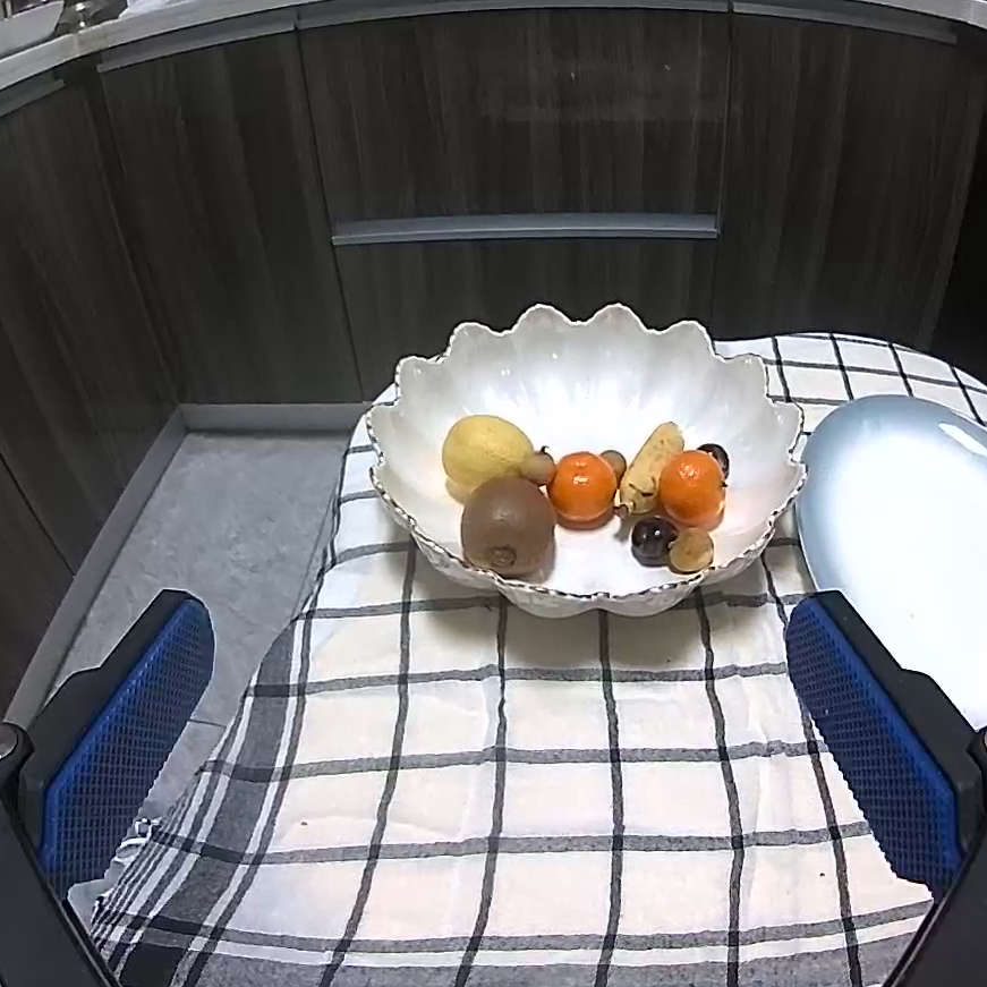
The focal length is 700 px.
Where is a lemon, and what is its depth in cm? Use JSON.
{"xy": [479, 449], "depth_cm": 45.2}
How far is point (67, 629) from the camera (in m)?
0.904
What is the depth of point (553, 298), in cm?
110.1
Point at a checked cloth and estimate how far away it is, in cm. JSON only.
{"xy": [473, 848], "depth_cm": 29.1}
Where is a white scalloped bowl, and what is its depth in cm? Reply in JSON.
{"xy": [586, 388], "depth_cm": 56.3}
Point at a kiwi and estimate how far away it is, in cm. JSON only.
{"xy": [510, 520], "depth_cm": 40.2}
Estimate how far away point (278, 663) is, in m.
0.385
